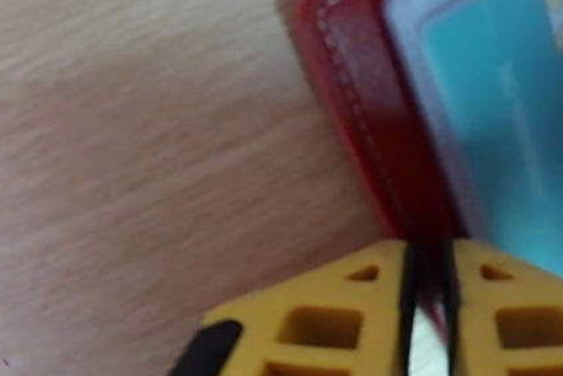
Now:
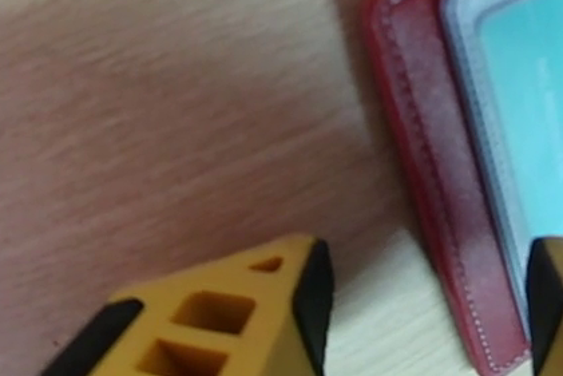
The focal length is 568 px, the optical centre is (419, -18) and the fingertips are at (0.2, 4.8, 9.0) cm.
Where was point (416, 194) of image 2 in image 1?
[376, 208]
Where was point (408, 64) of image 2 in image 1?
[354, 73]
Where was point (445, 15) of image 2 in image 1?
[386, 19]
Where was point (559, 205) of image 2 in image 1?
[537, 224]
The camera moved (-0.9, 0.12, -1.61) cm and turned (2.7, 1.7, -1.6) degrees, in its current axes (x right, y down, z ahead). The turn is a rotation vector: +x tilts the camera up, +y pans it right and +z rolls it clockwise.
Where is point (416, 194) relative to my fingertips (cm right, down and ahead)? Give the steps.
In image 1: (376, 208)
Lens distortion: small
With the camera's turn undone = (376, 208) rotated by (-2.7, -1.7, 1.6) degrees = (351, 239)
Shift in x = 351 - 416 = -65 px
Pixels from centre = 351 - 419 = -68 px
Depth = (focal length × move right - pixels from centre × move ahead) / shift = (568 × (-0.9) - (-68) × (-1.61)) / (-65) = (-511.2 - 109.48) / (-65) = -620.68 / (-65) = 9.5 cm
Right of the camera ≈ -0.1 cm
Down from the camera ≈ 3.8 cm
Offset = (right, down, depth) - fingertips = (-0.1, 3.8, 9.5) - (0.2, 4.8, 9.0) = (-0.3, -1.0, 0.5) cm
Between the fingers? maybe
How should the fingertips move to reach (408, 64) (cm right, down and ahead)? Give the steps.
In image 1: (354, 73)
Lens distortion: small
With the camera's turn undone = (354, 73) rotated by (-2.7, -1.7, 1.6) degrees = (333, 99)
Shift in x = 333 - 408 = -75 px
Pixels from centre = 333 - 419 = -86 px
Depth = (focal length × move right - pixels from centre × move ahead) / shift = (568 × (-0.9) - (-86) × (-1.61)) / (-75) = (-511.2 - 138.46) / (-75) = -649.66 / (-75) = 8.7 cm
Right of the camera = (x - centre x) × depth / focal length = (408 - 419) × 8.7 / 568 = -0.2 cm
Down from the camera = (y - centre y) × depth / focal length = (64 - (-18)) × 8.7 / 568 = 1.3 cm
Offset = (right, down, depth) - fingertips = (-0.2, 1.3, 8.7) - (0.2, 4.8, 9.0) = (-0.4, -3.5, -0.3) cm
Between the fingers? no
